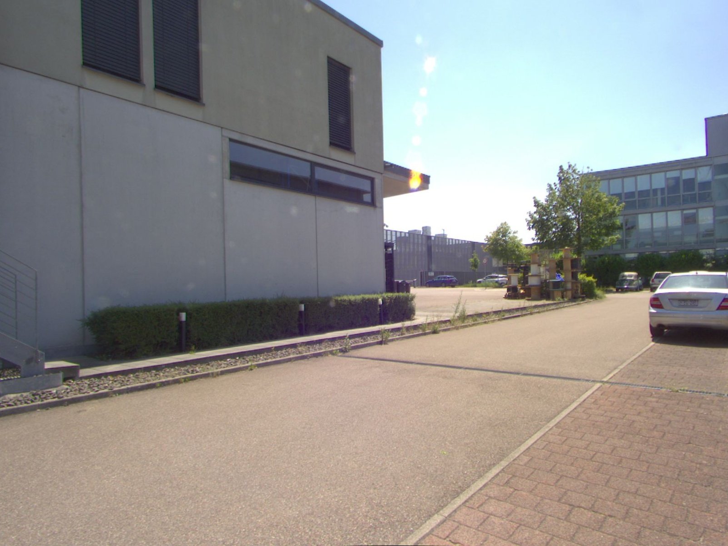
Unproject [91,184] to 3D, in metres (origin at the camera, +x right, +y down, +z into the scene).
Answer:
(-5.12, -1.59, 8.82)

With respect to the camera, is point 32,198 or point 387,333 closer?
point 32,198

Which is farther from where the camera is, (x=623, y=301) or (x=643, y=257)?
(x=643, y=257)

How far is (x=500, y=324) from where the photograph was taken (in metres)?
14.7

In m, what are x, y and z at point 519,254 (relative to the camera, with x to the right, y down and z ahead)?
(16.47, -1.91, 46.10)

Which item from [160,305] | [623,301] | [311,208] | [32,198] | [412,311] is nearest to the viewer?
[32,198]

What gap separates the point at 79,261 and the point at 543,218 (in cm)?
3436

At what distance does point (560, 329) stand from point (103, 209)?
11.4 m

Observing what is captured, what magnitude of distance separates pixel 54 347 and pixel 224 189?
183 inches

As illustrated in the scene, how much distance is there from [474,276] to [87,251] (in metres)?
59.8

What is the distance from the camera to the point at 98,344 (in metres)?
8.34

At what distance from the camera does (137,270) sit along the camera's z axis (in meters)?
9.33

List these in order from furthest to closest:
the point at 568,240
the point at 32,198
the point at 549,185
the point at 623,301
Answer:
1. the point at 549,185
2. the point at 568,240
3. the point at 623,301
4. the point at 32,198

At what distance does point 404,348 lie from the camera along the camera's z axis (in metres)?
9.87

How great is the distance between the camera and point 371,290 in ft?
48.0

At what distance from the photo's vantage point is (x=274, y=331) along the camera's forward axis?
10277 mm

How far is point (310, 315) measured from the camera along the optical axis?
36.3 ft

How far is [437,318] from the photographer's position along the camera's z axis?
14.7 metres

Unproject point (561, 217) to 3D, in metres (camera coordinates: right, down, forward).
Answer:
(15.64, -4.20, 34.40)

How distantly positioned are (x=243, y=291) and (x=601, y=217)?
34.0 metres

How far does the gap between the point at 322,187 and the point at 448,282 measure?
39451mm

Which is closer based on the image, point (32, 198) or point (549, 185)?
point (32, 198)

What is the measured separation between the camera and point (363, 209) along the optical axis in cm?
1449
